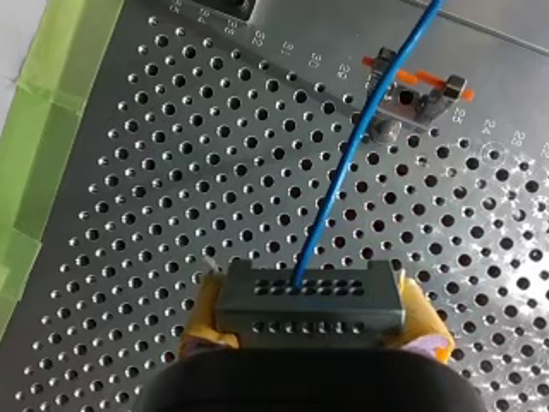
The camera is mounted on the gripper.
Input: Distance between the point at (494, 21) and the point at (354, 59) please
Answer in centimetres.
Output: 9.1 centimetres.
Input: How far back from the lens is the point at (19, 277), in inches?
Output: 14.8 inches.
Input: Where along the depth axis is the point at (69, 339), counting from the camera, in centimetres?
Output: 37.3 centimetres.
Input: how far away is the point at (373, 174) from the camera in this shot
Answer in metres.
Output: 0.339 metres.
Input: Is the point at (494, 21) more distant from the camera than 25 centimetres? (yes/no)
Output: Yes.
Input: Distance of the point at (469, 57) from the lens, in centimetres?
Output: 32.8 centimetres.
